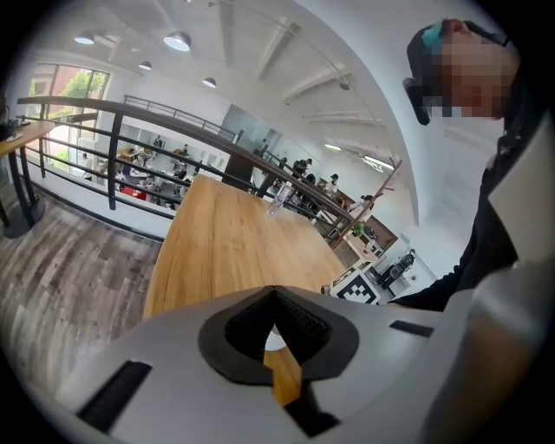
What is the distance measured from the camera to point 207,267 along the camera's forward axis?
33.6cm

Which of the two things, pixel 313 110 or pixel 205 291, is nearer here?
pixel 205 291

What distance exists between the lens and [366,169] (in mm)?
4619

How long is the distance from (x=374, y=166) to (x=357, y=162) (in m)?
1.133

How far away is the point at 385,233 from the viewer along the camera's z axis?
4.019 meters

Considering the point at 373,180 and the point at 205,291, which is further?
the point at 373,180

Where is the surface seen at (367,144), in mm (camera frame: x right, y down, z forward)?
(3405, -2876, 3871)

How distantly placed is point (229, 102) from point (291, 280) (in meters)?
7.320

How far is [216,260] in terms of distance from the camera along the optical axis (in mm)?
370

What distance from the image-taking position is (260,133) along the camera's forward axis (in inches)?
229.99

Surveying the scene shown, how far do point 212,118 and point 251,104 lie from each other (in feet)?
6.115

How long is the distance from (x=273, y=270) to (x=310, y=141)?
730.3 cm

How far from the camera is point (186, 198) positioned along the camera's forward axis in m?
0.497

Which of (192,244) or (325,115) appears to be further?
(325,115)

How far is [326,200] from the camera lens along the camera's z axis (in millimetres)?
1380

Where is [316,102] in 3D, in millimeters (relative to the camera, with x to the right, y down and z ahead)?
(1526, -4478, 3810)

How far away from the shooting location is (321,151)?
6.185 m
